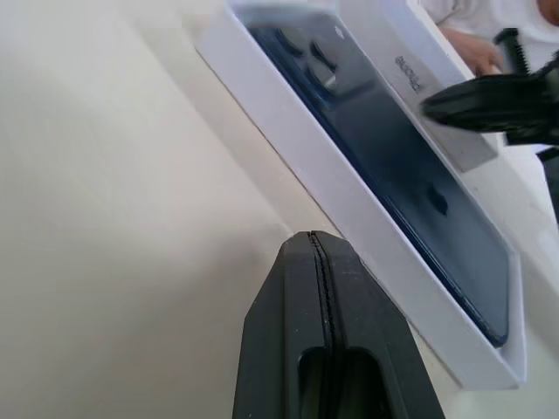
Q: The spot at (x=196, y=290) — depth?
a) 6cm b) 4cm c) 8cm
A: c
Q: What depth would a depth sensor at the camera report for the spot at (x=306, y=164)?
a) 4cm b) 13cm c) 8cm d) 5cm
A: b
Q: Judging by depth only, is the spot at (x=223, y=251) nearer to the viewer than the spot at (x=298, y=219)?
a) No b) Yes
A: b
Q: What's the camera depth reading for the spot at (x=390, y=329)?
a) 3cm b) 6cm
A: b
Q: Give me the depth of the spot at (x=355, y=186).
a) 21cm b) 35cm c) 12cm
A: c
